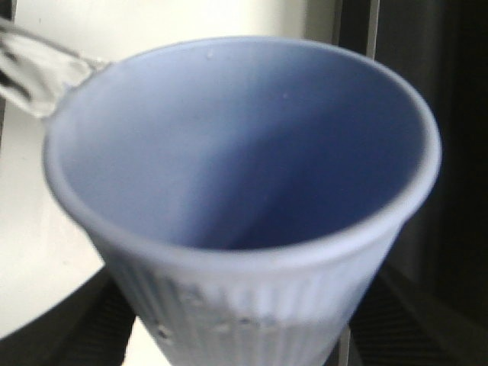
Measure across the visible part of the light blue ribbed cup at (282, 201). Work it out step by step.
Actual span ~ 6.2 cm
Edges: (59, 201), (422, 201)
Span in pixels = 422 - 59 = 363 px
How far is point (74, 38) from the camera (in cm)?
37.0
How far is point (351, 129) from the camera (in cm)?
10.2
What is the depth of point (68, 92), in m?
0.086
